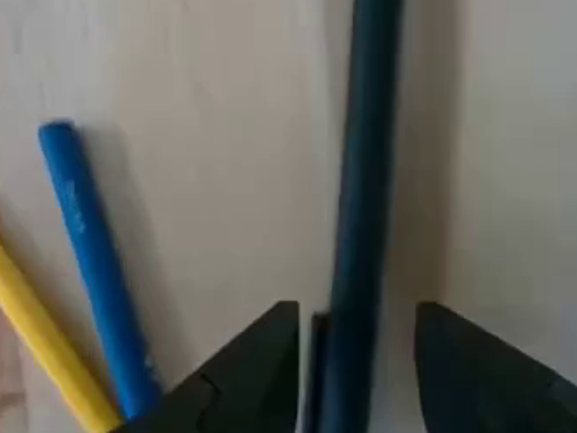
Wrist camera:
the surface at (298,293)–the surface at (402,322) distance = 0.023 m
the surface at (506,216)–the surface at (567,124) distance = 0.022 m
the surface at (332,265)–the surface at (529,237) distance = 0.041 m
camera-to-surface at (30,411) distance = 0.129 m
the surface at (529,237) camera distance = 0.112 m
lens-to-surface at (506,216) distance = 0.113 m
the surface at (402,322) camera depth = 0.116 m
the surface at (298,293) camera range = 0.120 m
